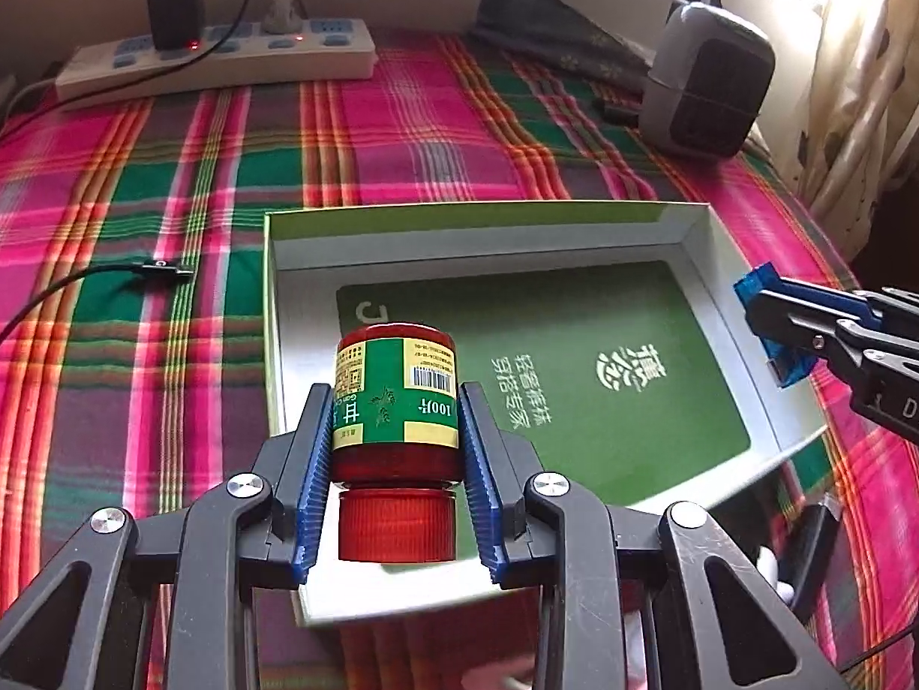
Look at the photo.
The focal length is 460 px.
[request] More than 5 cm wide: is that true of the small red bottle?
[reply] no
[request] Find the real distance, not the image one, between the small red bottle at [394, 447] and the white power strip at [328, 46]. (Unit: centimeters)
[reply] approx. 30.6 cm
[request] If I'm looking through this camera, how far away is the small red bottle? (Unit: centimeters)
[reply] approx. 9.1 cm
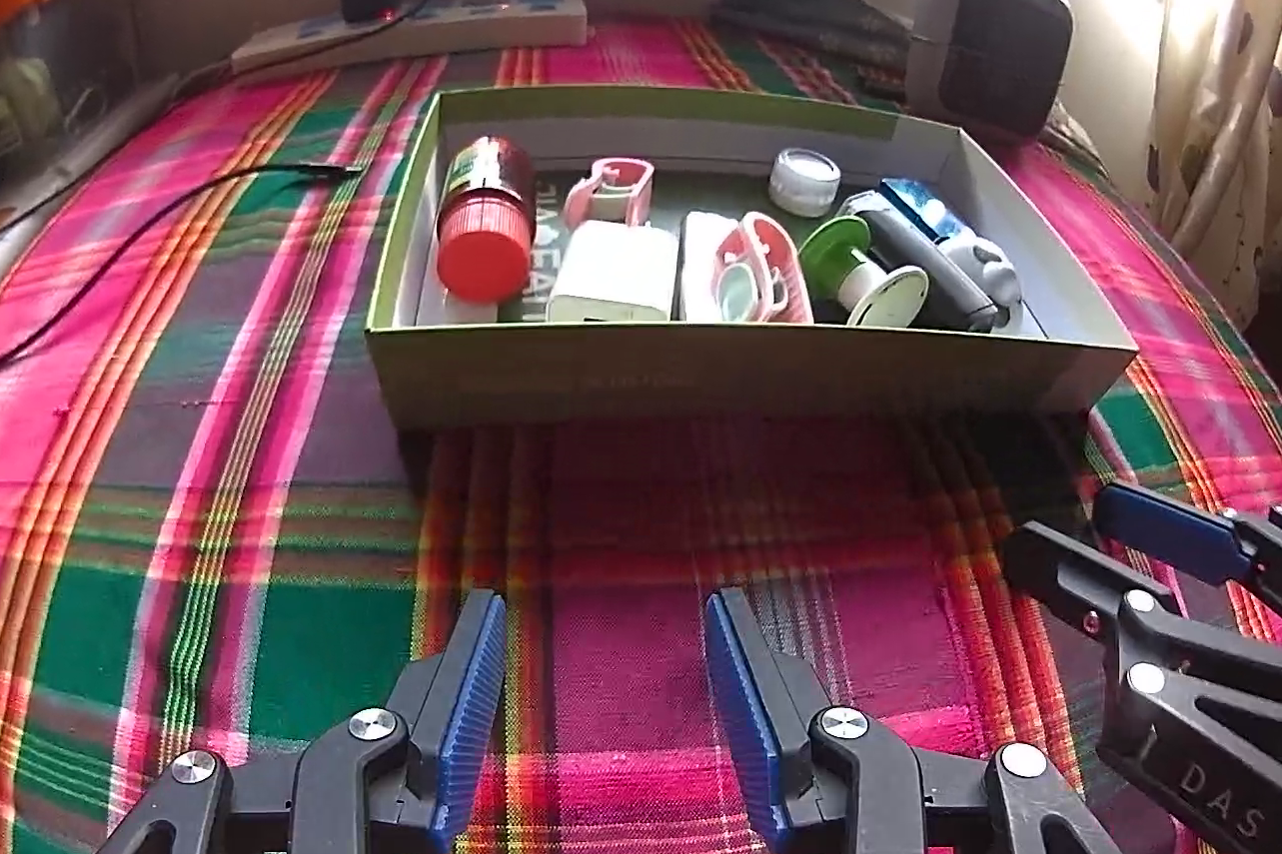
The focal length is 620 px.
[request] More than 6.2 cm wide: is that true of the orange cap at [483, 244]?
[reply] no
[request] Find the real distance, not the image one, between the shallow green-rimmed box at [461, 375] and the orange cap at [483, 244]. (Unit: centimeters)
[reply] approx. 4.6 cm
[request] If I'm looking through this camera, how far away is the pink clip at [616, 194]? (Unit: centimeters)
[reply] approx. 18.6 cm
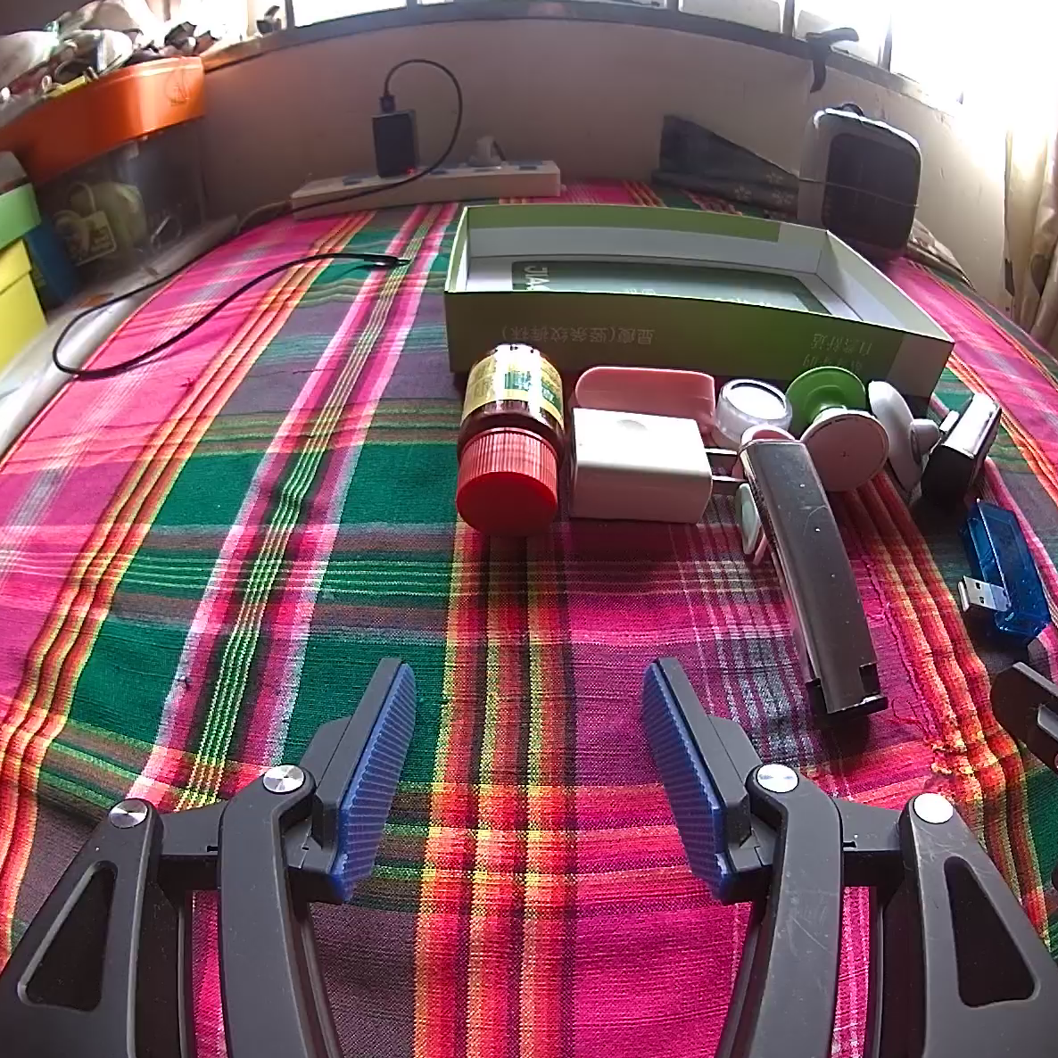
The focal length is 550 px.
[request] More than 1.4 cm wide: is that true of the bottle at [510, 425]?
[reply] yes
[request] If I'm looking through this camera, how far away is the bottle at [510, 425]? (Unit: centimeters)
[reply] approx. 14.9 cm
